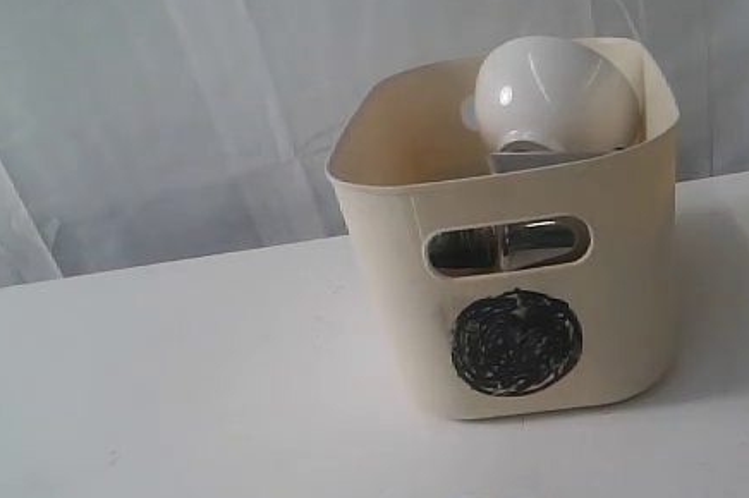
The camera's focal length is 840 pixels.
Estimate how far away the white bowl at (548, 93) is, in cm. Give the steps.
True span ≈ 10.0 cm
Opposite edges: (476, 92), (634, 95)
Apparent span = √((634 − 476)² + (95 − 92)²) = 158 px
Distance from the camera = focal length × true span ÷ apparent span = 840 × 10.0 ÷ 158 = 53.2 cm
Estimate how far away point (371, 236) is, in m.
0.401
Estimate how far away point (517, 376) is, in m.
0.438
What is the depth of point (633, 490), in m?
0.395
